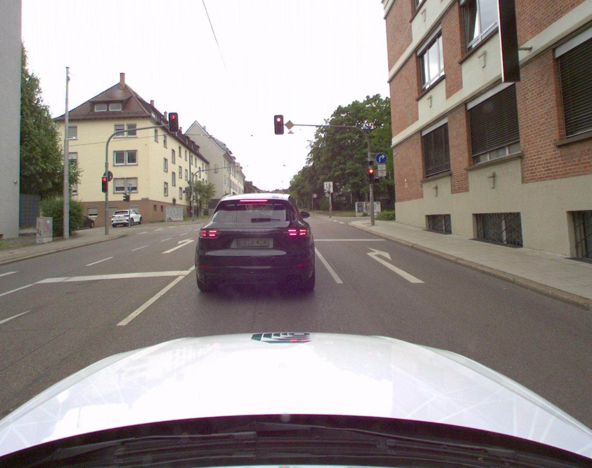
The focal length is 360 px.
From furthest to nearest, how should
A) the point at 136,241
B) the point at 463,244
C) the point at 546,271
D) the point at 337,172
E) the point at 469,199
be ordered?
the point at 337,172 > the point at 136,241 > the point at 469,199 > the point at 463,244 > the point at 546,271

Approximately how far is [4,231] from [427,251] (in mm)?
18462

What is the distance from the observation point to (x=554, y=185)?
28.3 ft

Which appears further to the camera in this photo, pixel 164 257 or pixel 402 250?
pixel 402 250

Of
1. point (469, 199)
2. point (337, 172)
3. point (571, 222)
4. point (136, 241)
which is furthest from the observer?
point (337, 172)

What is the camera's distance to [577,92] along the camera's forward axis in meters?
7.88

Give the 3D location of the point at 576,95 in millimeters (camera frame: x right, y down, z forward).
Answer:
(6131, -3027, 7954)

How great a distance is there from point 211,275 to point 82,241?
13536 mm

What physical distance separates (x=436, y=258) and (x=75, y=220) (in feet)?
55.6

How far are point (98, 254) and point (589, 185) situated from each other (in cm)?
1337

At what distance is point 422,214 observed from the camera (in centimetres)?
1642

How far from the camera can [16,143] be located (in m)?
16.7

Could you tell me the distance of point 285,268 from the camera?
17.9 ft

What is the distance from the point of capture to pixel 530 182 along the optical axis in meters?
9.44

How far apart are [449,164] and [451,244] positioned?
4323 mm

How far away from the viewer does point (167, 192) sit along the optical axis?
4252cm

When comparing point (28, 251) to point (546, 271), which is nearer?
point (546, 271)

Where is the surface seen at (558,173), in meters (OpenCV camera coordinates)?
(6.00, -1.41, 8.52)

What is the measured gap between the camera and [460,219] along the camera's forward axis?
43.0ft

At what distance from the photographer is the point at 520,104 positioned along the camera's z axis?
9.50m

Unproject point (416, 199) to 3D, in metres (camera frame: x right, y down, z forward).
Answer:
(5.59, -1.68, 17.08)

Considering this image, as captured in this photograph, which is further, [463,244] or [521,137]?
[463,244]

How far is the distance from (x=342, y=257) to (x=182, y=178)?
43642mm
